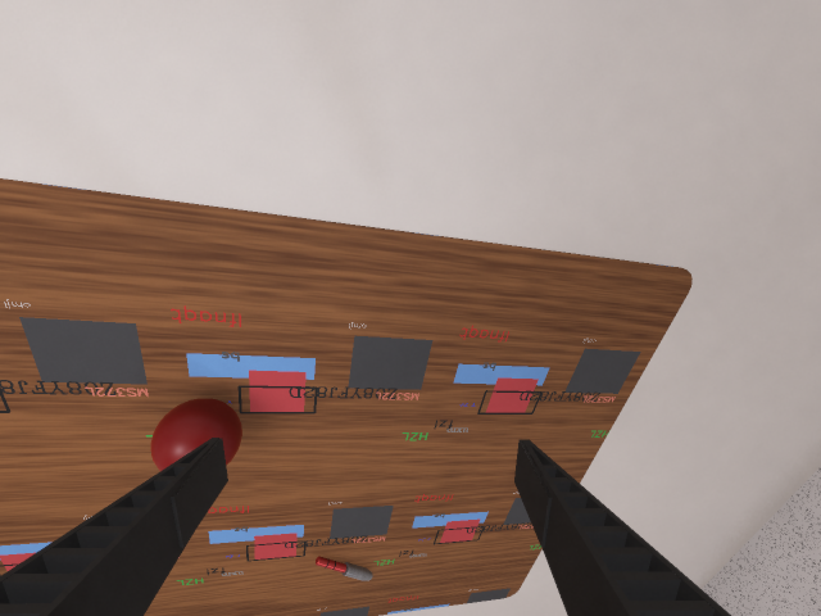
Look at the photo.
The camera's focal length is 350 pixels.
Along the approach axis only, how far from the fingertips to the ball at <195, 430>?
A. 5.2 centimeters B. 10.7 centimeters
A
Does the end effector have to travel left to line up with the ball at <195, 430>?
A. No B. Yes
B
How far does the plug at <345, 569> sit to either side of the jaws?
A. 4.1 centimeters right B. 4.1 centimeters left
B
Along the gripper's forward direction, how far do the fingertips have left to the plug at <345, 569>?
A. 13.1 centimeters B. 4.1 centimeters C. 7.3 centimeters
A
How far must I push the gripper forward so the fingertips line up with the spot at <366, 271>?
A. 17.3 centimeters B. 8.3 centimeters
B
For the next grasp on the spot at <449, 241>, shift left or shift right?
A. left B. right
B
